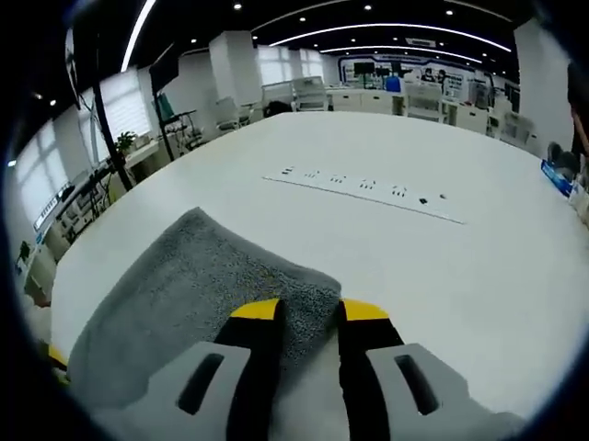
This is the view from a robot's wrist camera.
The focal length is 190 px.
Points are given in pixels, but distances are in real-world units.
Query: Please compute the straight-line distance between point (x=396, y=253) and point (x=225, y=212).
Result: That's roughly 200 millimetres.
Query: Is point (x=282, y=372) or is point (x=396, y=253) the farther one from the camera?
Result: Point (x=396, y=253) is more distant.
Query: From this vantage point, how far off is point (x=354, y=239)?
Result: Around 171 millimetres.
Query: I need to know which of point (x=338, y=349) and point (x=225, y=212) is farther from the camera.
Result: My answer is point (x=225, y=212).
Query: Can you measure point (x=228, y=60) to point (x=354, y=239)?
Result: ~4569 millimetres
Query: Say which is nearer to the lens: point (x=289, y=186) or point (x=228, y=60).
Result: Point (x=289, y=186) is nearer the lens.
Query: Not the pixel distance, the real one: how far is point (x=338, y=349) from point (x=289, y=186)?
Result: 210 millimetres or so.
